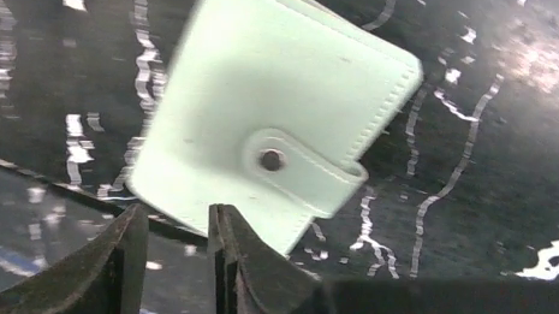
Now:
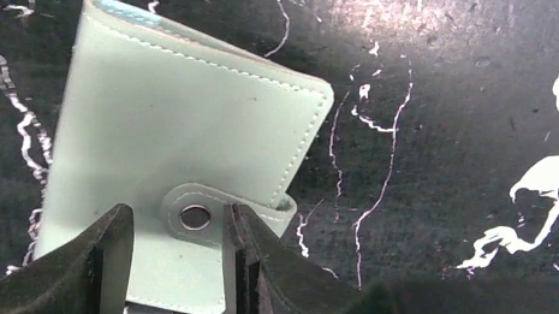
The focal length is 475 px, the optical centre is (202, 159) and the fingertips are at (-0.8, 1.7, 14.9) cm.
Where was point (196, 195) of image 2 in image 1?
[277, 140]
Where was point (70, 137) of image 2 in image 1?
[182, 69]
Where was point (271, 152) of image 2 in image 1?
[351, 113]
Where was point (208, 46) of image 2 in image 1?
[316, 7]
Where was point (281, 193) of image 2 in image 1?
[354, 157]
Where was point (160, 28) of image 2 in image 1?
out of view
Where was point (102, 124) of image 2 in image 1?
[212, 62]
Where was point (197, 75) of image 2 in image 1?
[301, 30]
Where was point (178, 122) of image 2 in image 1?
[276, 71]
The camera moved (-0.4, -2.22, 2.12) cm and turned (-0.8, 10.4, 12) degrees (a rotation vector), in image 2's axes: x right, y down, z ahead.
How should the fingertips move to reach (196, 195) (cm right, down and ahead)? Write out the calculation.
In image 1: (277, 140)
Lens distortion: small
With the camera's turn undone = (277, 140) rotated by (0.8, -10.4, -12) degrees = (185, 128)
Parallax in y = 128 - 195 = -67 px
Pixels from centre = 128 - 159 = -31 px
Depth = (focal length * move down - pixels from centre * move ahead) / parallax = (475 * (-2.22) - (-31) * 2.12) / (-67) = (-1054.5 - (-65.72)) / (-67) = -988.78 / (-67) = 14.8 cm
Right of the camera = (x - centre x) * depth / focal length = (196 - 202) * 14.8 / 475 = -0.2 cm
Down from the camera = (y - centre y) * depth / focal length = (195 - 159) * 14.8 / 475 = 1.1 cm
Offset = (right, down, depth) - fingertips = (-0.2, 1.1, 14.8) - (-0.8, 1.7, 14.9) = (0.6, -0.6, -0.1) cm
Between the fingers? yes
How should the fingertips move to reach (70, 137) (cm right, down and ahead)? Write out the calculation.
In image 1: (182, 69)
Lens distortion: small
With the camera's turn undone = (182, 69) rotated by (0.8, -10.4, -12) degrees = (75, 75)
Parallax in y = 75 - 137 = -62 px
Pixels from centre = 75 - 159 = -84 px
Depth = (focal length * move down - pixels from centre * move ahead) / parallax = (475 * (-2.22) - (-84) * 2.12) / (-62) = (-1054.5 - (-178.08)) / (-62) = -876.42 / (-62) = 14.1 cm
Right of the camera = (x - centre x) * depth / focal length = (70 - 202) * 14.1 / 475 = -3.9 cm
Down from the camera = (y - centre y) * depth / focal length = (137 - 159) * 14.1 / 475 = -0.7 cm
Offset = (right, down, depth) - fingertips = (-3.9, -0.7, 14.1) - (-0.8, 1.7, 14.9) = (-3.1, -2.4, -0.8) cm
Between the fingers? no
